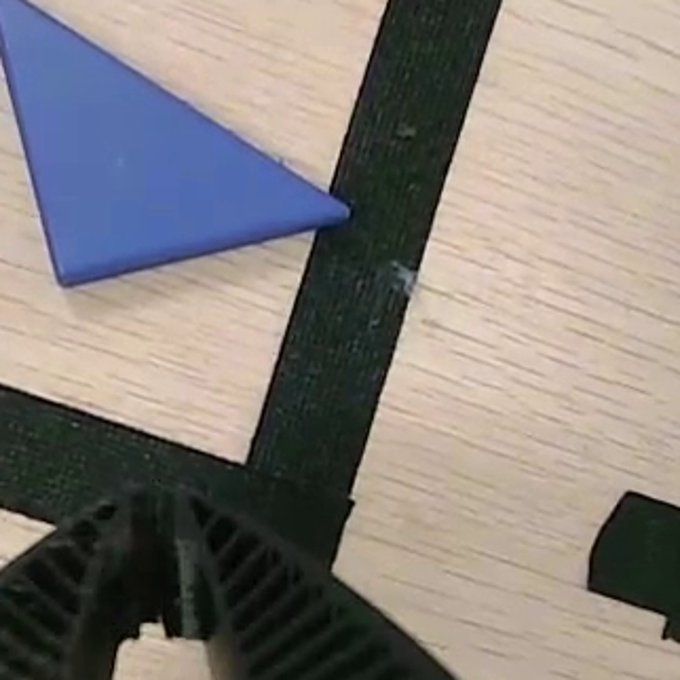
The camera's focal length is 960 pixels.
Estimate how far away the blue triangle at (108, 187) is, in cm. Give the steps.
True size ≈ 3.3 cm
Opposite edges: (55, 271), (170, 92)
Size in pixels = √((170 − 55)² + (271 − 92)²) = 213 px
Depth = focal length × true size ÷ size in pixels = 960 × 3.3 ÷ 213 = 14.9 cm
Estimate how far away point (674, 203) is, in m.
0.168
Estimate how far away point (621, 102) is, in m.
0.167
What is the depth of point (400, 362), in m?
0.161
